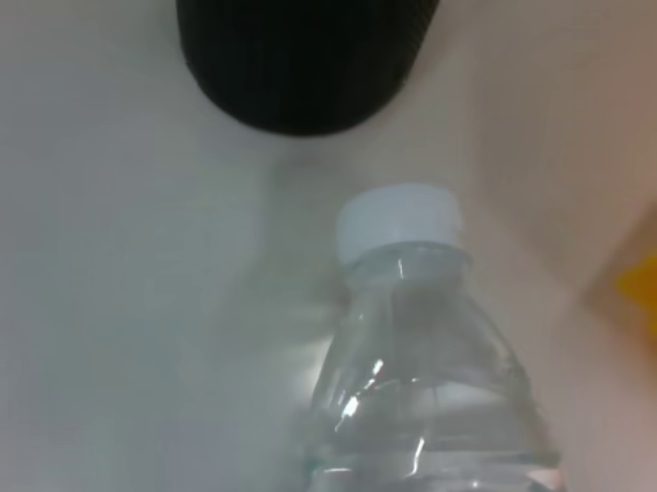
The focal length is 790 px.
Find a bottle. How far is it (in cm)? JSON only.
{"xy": [288, 66], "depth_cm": 21.4}
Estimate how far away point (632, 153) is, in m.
0.254
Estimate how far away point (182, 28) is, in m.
0.249
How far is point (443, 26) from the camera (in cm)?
26.2
